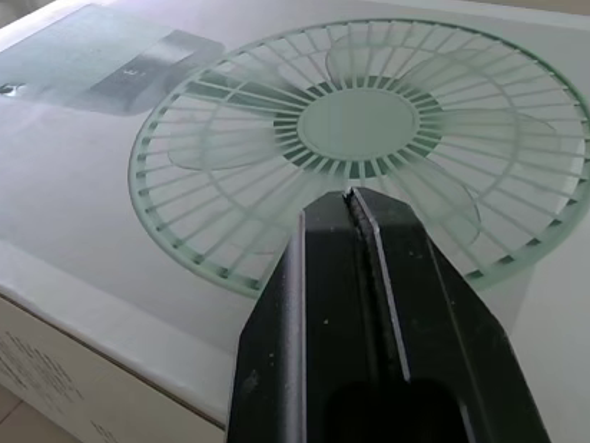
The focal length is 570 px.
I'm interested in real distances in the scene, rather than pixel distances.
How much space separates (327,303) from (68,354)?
73 millimetres

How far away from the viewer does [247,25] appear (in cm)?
18.0

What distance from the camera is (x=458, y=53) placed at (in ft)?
0.497

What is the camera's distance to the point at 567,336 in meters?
0.089

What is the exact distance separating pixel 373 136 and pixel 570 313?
0.195 ft

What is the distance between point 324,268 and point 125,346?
0.047 metres

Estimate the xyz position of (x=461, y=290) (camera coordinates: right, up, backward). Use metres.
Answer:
(0.022, -0.009, -0.076)

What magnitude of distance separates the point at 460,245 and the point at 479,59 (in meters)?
0.069

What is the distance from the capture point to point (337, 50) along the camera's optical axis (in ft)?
0.530

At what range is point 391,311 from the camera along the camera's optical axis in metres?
0.065

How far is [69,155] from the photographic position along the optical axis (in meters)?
0.141

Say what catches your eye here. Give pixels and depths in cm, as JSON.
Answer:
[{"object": "printed fan", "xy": [434, 118], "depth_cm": 13.3}]

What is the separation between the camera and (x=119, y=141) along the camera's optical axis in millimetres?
142

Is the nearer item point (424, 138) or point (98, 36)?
point (424, 138)

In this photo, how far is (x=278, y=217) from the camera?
0.116 meters

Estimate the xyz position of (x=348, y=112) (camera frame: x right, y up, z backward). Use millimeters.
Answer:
(14, 28, -140)

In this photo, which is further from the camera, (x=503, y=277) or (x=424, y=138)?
(x=424, y=138)

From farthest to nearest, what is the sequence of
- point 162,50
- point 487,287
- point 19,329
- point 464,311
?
1. point 162,50
2. point 19,329
3. point 487,287
4. point 464,311
